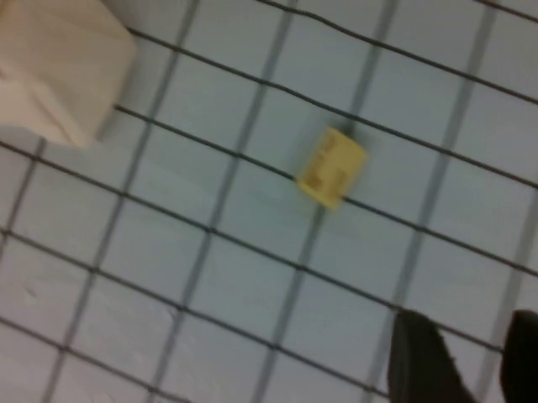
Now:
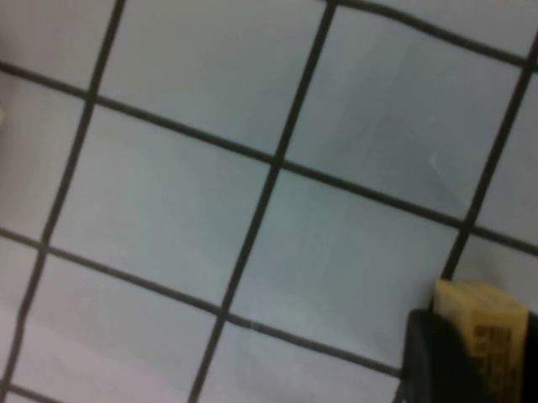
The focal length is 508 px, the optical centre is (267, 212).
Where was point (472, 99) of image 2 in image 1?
[348, 71]
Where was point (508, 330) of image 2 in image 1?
on the gripper
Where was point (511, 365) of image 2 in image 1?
on the gripper
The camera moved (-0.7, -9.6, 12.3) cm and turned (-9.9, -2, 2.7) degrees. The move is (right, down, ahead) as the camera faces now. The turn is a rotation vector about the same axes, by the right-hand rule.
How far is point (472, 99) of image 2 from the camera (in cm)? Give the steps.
Match in image 1: (348, 71)
Lens distortion: small
Without the rotation = (348, 71) rotated by (9.9, 2, -2.7) degrees = (363, -35)
Parallax in y = -35 - 99 = -134 px
Pixels from centre = -35 - 212 = -247 px
Depth = (focal length * move down - pixels from centre * move ahead) / parallax = (508 * (-9.6) - (-247) * 12.3) / (-134) = (-4876.8 - (-3038.1)) / (-134) = -1838.7 / (-134) = 13.7 cm
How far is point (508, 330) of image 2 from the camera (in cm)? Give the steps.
Match in image 1: it moves with the camera, so can't triangulate
Depth by eye ~ 11.0 cm
